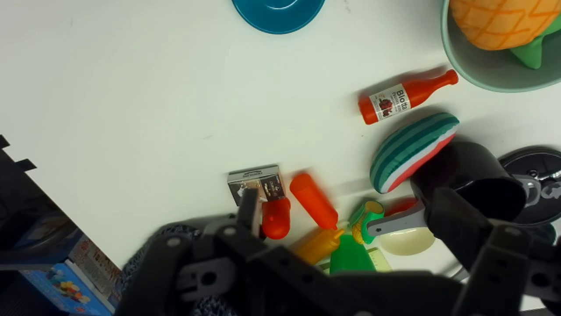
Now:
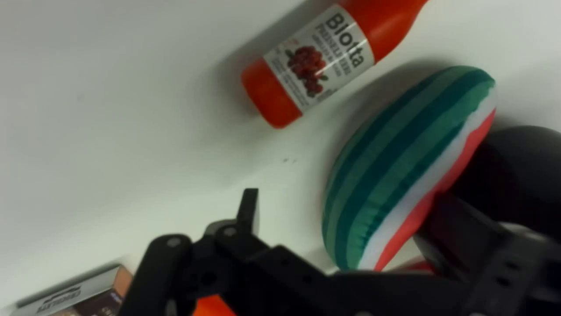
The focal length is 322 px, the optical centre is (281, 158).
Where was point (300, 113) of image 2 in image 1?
[377, 120]
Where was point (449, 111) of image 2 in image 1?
[434, 132]
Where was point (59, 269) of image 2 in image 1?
[253, 161]
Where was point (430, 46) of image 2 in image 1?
[436, 102]
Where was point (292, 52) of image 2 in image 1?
[382, 100]
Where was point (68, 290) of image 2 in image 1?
[255, 171]
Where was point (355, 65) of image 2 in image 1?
[403, 108]
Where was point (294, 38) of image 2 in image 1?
[383, 94]
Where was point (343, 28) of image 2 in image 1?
[402, 96]
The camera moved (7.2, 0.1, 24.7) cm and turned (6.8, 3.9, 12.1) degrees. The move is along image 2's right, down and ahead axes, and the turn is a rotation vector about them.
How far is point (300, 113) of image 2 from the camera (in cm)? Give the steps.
In image 1: (377, 120)
Lens distortion: small
With the camera's turn undone = (377, 120) rotated by (-6.8, -3.9, -12.1) degrees = (347, 142)
Parallax in x = 347 - 300 = 47 px
Pixels from centre = 347 - 281 = 66 px
Depth = (focal length * move right - pixels from centre * move ahead) / parallax = (322 * 7.2 - 66 * 24.7) / 47 = (2318.4 - 1630.2) / 47 = 688.2 / 47 = 14.6 cm
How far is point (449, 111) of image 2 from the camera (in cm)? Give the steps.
In image 1: (434, 132)
Lens distortion: small
With the camera's turn undone = (434, 132) rotated by (-6.8, -3.9, -12.1) degrees = (402, 142)
Parallax in x = 402 - 449 = -47 px
Pixels from centre = 402 - 281 = 121 px
Depth = (focal length * move right - pixels from centre * move ahead) / parallax = (322 * 7.2 - 121 * 24.7) / (-47) = (2318.4 - 2988.7) / (-47) = -670.3 / (-47) = 14.3 cm
